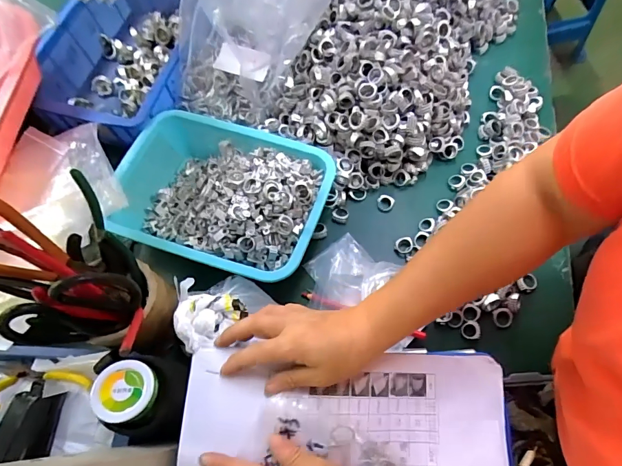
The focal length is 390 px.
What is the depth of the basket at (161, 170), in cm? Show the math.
Edge pixels: (120, 162), (318, 222)
Actual size ~ 27.4 cm
Size in pixels = sqrt((318 - 120)**2 + (222 - 162)**2) = 207 px
Depth = focal length * actual size / size in pixels = 390 * 27.4 / 207 = 51.6 cm
